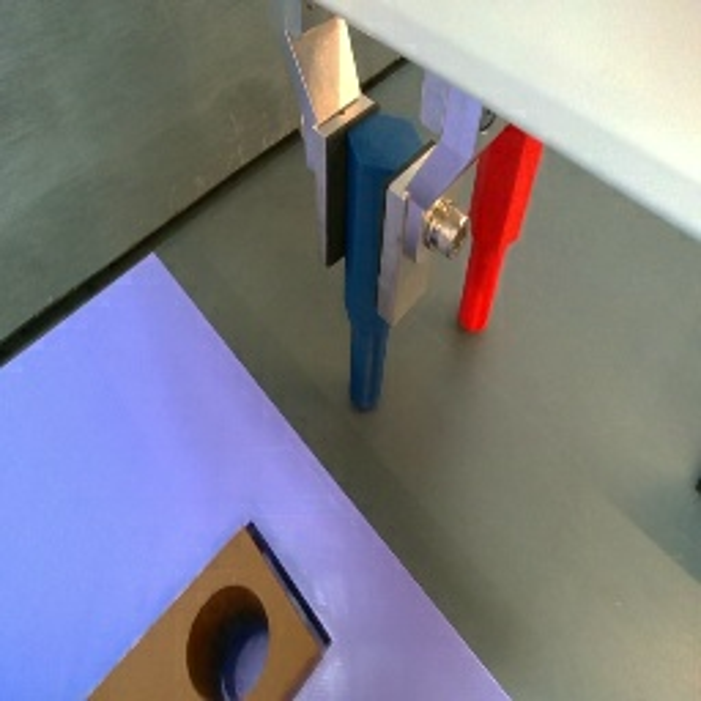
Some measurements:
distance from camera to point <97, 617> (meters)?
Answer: 0.11 m
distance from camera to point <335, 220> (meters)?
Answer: 0.15 m
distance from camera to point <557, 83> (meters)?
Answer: 0.06 m
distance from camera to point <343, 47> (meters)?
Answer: 0.13 m
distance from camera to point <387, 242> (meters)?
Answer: 0.13 m
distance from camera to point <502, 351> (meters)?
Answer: 0.21 m
